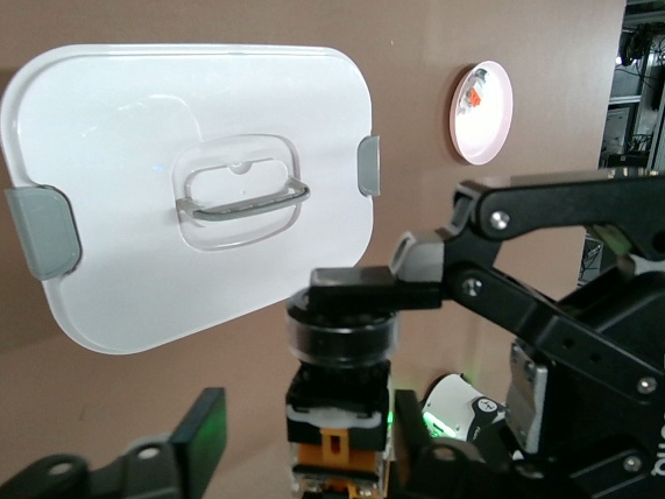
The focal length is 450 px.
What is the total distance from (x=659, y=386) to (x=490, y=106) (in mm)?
806

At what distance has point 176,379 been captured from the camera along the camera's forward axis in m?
0.580

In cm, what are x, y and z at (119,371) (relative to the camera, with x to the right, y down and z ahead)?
(-25.1, 14.3, 52.9)

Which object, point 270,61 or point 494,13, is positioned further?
point 494,13

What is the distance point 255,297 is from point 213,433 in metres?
0.305

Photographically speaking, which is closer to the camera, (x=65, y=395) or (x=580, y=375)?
(x=580, y=375)

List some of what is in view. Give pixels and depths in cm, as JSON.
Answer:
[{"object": "orange switch", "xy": [337, 419], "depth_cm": 13.1}, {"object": "white box", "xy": [182, 180], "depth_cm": 36.9}]

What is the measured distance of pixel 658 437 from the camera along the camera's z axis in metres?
0.137

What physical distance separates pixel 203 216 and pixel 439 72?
0.560m

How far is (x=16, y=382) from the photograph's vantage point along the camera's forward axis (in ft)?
1.517

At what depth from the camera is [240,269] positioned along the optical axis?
42.5cm

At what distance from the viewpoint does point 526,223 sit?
0.123 metres

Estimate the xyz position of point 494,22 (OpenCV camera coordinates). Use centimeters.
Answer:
(29.5, -41.3, 81.8)

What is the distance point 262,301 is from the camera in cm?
45.2

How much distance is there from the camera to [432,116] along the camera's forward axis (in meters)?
0.771

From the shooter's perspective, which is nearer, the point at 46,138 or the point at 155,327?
the point at 46,138

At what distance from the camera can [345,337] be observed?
0.128 meters

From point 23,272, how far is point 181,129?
0.234 meters
